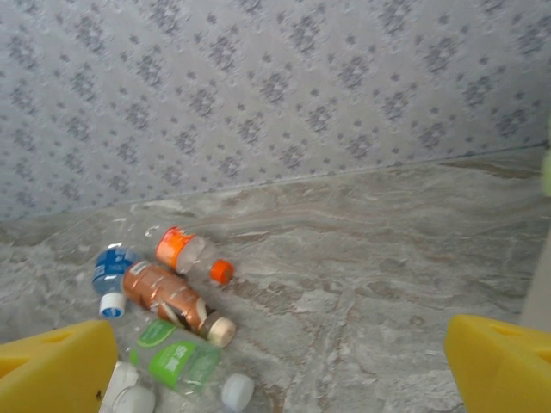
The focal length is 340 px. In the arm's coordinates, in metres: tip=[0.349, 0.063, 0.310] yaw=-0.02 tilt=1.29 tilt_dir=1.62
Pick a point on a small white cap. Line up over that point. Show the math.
Small white cap: pixel (238, 389)
Where the gripper would land: below the picture
Offset right in the picture: about -0.102 m
Offset up in the picture: about 0.079 m
Picture right, in the arm's axes = (cos(yaw), sin(yaw)) = (cos(-0.02), sin(-0.02)) = (1.000, -0.020)
Picture up, in the arm's axes = (-sin(yaw), cos(yaw)) = (0.020, 1.000)
Move = offset right * picture right + offset up * picture up = -0.102 * (1.000, -0.020) + 0.079 * (0.020, 1.000) = (-0.100, 0.081) m
Goal = tip + move = (0.349, 0.063) + (-0.100, 0.081) = (0.249, 0.144) m
Distance to move = sqrt((-0.100)^2 + 0.081^2) = 0.129 m
Already lined up (within 0.02 m)? 0.129 >= 0.02, so no
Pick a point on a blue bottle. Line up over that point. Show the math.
Blue bottle: pixel (114, 261)
Where the gripper would land: below the picture
Offset right in the picture: about -0.289 m
Offset up in the picture: about 0.254 m
Picture right, in the arm's axes = (cos(yaw), sin(yaw)) = (cos(-0.02), sin(-0.02)) = (1.000, -0.020)
Picture up, in the arm's axes = (-sin(yaw), cos(yaw)) = (0.020, 1.000)
Move = offset right * picture right + offset up * picture up = -0.289 * (1.000, -0.020) + 0.254 * (0.020, 1.000) = (-0.284, 0.260) m
Goal = tip + move = (0.349, 0.063) + (-0.284, 0.260) = (0.065, 0.323) m
Distance to move = sqrt((-0.284)^2 + 0.260^2) = 0.385 m
Already lined up (within 0.02 m)? 0.385 >= 0.02, so no
